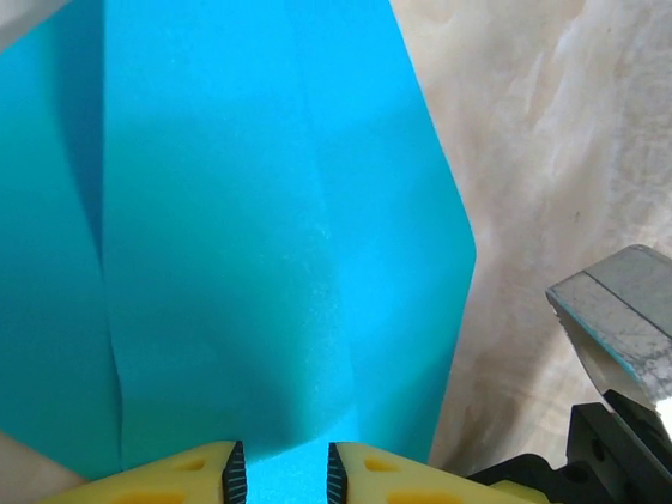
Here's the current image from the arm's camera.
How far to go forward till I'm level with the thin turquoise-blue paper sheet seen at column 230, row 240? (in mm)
Close to 7mm.
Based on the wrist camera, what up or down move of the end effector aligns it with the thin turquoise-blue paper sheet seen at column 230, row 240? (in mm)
Approximately 44mm up.
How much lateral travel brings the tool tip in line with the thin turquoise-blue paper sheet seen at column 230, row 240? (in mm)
Estimate: 9mm left.
